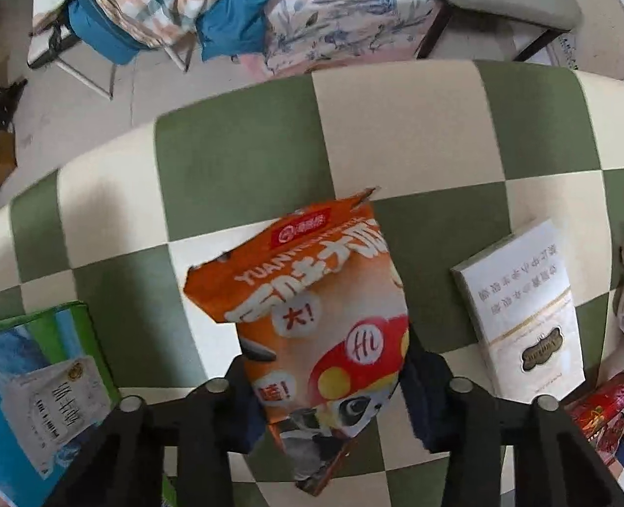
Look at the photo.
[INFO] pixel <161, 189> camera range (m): 0.13
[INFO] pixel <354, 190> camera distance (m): 0.12
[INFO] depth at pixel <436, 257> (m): 0.12
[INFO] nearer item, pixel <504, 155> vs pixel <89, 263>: pixel <504, 155>
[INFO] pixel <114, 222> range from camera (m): 0.13
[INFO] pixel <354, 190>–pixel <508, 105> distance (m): 0.09
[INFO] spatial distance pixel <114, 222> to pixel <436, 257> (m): 0.16
